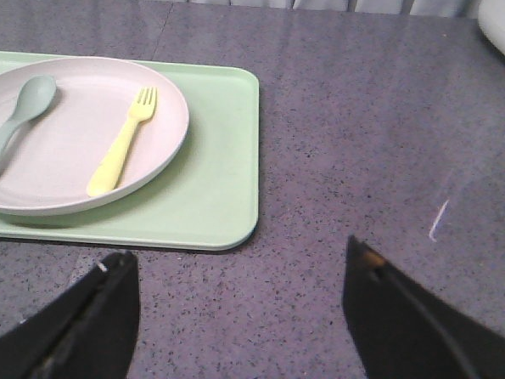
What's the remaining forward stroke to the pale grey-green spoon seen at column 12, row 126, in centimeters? 28.4 cm
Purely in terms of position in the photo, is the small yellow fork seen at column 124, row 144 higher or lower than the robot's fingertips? Higher
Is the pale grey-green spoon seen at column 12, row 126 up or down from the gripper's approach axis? Down
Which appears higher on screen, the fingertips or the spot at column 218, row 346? The fingertips
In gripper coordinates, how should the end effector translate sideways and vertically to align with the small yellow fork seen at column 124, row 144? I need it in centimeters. 10.6 cm to the left and 4.9 cm down
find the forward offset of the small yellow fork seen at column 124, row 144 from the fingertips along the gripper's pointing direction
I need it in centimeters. 28.0 cm
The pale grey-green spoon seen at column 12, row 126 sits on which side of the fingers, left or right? Left
